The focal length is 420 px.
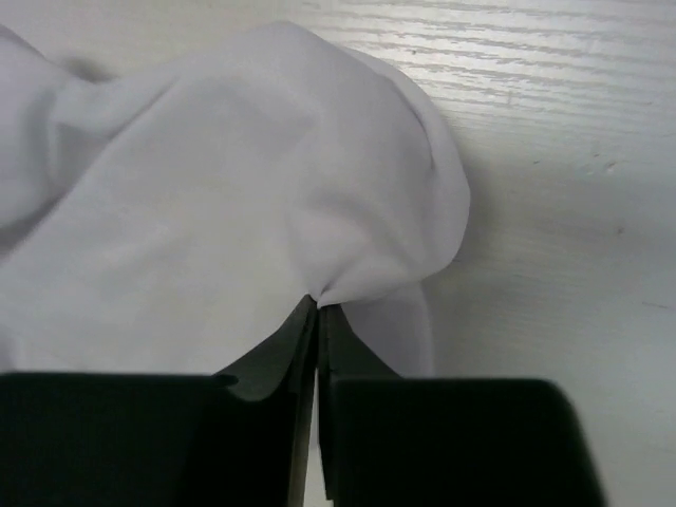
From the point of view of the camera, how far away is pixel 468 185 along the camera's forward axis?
14.4 centimetres

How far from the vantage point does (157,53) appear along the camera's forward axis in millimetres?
182

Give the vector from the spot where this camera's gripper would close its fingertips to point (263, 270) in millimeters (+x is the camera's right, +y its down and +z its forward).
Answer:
(-23, -12, 14)

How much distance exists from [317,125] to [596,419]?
158 millimetres

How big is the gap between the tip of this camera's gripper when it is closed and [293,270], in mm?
17

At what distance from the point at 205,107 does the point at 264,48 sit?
0.029 m

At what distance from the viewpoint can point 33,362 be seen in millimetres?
208

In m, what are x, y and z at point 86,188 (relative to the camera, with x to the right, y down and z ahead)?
(-0.099, -0.028, 0.160)

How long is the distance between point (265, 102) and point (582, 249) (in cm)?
12.2

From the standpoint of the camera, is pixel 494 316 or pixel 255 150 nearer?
pixel 255 150

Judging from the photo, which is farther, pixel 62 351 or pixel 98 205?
pixel 62 351

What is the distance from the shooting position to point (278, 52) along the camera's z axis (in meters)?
0.121

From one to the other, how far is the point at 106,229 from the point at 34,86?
0.184 ft

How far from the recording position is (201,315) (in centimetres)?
17.8

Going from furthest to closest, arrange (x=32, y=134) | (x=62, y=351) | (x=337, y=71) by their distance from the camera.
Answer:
(x=62, y=351)
(x=32, y=134)
(x=337, y=71)

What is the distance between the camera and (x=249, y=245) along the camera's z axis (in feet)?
0.530

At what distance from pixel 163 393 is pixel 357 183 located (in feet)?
0.315

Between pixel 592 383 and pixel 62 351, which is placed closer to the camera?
pixel 592 383

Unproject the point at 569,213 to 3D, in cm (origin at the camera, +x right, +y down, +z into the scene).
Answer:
(8.3, -1.7, 14.7)

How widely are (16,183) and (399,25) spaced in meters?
0.160

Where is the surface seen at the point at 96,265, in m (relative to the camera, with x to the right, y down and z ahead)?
(-0.104, 0.002, 0.177)

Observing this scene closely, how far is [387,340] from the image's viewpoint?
0.527ft

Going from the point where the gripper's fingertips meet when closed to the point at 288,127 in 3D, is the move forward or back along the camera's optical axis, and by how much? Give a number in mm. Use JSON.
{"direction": "back", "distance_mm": 22}

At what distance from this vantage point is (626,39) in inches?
5.06

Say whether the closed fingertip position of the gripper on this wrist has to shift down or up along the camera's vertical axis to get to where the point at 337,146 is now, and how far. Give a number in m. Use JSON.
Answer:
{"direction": "up", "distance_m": 0.050}

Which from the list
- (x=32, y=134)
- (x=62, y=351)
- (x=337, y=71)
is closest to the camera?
(x=337, y=71)

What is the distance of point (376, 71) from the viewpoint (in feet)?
0.489
